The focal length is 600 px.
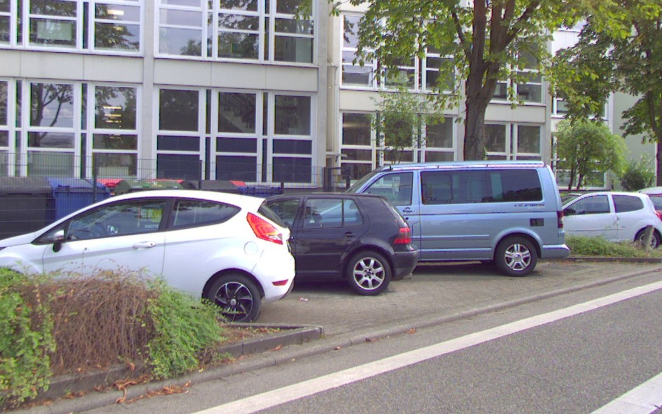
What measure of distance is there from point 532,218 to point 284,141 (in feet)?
31.4

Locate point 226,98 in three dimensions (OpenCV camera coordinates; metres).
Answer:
(-3.96, -3.95, 22.43)

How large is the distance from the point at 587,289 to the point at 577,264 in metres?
2.82

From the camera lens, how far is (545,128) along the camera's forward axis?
28755 millimetres

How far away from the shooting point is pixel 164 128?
2172 cm

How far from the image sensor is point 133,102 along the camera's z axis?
19.1 metres

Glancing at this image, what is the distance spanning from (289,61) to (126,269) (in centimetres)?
1345

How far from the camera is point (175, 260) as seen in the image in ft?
20.9

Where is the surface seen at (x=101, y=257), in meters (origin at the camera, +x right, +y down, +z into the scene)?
(-2.47, 0.53, 6.29)

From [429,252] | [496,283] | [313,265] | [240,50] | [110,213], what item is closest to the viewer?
[110,213]

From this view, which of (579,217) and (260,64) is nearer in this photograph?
(579,217)

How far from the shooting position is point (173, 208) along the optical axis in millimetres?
6489

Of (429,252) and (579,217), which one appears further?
(579,217)

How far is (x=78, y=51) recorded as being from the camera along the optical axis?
648 inches

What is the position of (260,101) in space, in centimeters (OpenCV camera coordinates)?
(-221, -315, 1849)

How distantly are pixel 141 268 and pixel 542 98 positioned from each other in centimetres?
2601

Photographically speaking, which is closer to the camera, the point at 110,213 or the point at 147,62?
the point at 110,213

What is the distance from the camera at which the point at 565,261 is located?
41.8 ft

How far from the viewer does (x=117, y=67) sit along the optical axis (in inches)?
664

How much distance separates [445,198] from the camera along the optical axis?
10869mm

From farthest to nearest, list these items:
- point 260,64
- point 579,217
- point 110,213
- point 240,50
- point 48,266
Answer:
1. point 240,50
2. point 260,64
3. point 579,217
4. point 110,213
5. point 48,266

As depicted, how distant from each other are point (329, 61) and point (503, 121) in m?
9.27

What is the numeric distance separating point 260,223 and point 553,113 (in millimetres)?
29996
